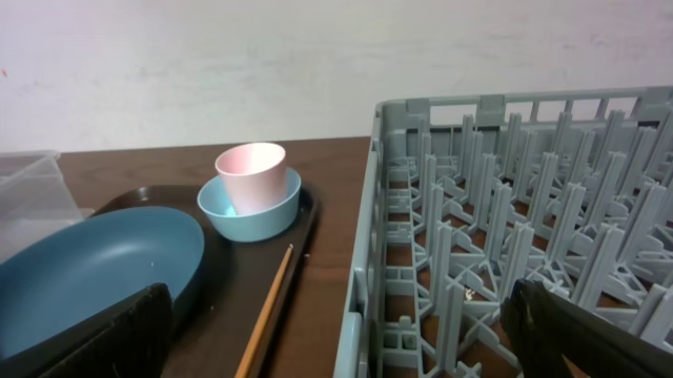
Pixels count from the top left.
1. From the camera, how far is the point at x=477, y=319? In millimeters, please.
247 mm or so.
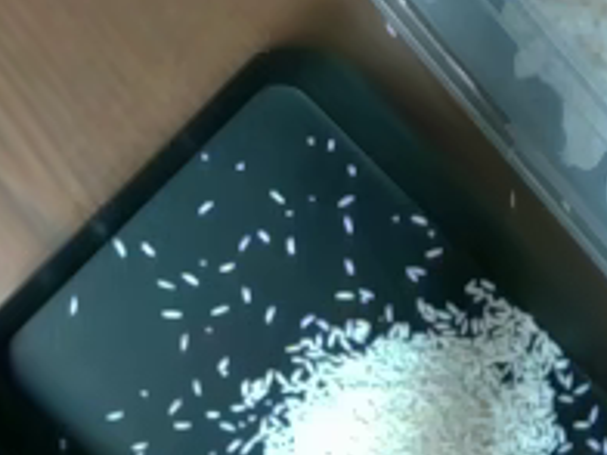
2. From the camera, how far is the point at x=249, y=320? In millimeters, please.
403 mm or so.
